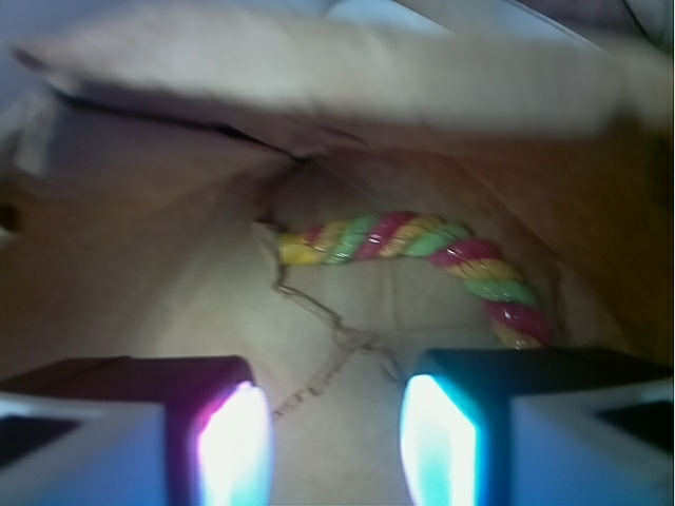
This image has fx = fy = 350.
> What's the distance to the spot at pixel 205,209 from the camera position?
About 16.7 cm.
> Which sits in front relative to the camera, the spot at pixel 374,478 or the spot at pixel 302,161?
The closer one is the spot at pixel 374,478.
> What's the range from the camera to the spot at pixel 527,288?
It's roughly 13.7 cm from the lens.
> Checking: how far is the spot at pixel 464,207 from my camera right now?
Somewhere near 14.7 cm.
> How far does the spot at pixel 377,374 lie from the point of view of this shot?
Depth: 14.6 cm.
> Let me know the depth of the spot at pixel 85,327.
Close to 15.2 cm.
